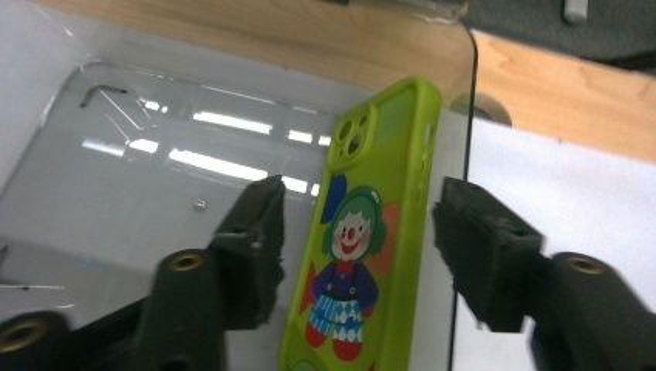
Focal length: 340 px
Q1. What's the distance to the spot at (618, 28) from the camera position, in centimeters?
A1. Around 114.9 cm.

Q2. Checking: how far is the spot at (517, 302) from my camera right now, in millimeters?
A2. I'd say 72 mm.

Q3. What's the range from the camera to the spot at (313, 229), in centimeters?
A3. I'd say 19.1 cm.

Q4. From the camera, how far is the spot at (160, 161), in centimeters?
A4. 20.7 cm, roughly.

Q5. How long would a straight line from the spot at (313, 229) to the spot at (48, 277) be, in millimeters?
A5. Around 146 mm, point to point.

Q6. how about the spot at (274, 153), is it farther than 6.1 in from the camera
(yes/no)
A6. yes

